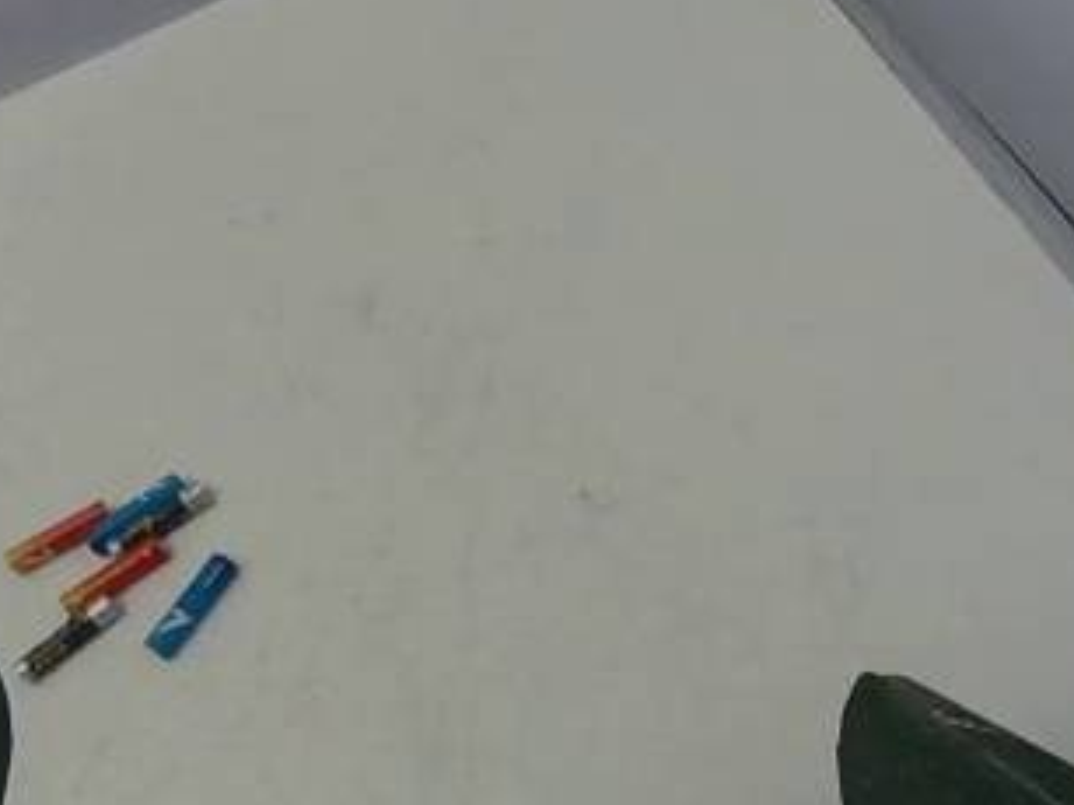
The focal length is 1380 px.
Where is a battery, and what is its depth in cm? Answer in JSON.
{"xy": [222, 568], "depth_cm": 50.0}
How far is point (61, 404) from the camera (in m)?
0.58
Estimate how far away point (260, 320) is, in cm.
57.3
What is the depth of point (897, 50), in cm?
56.5
